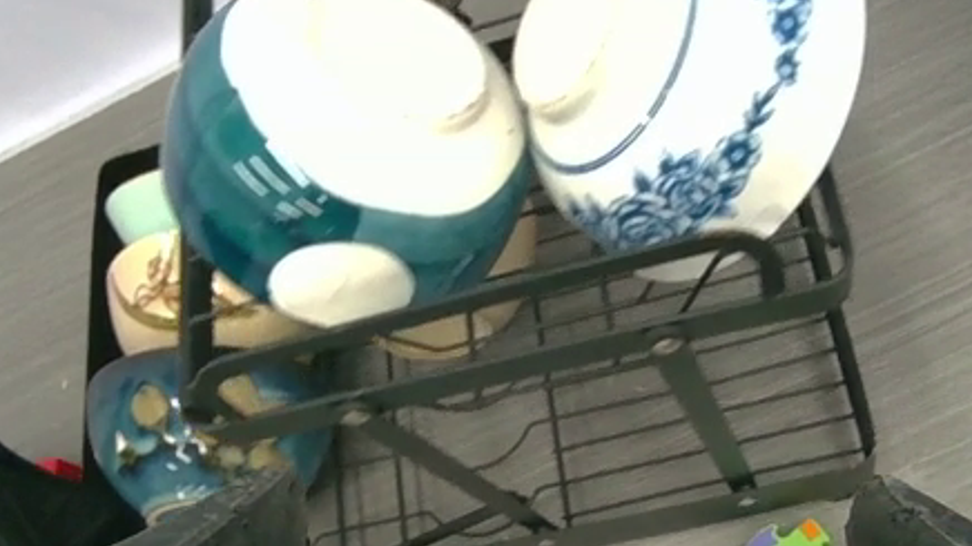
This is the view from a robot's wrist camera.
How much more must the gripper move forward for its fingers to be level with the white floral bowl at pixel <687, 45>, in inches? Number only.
6.0
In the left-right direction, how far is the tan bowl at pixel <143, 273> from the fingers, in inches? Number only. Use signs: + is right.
-8.7
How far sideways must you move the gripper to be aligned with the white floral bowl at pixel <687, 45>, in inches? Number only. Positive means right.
+1.1
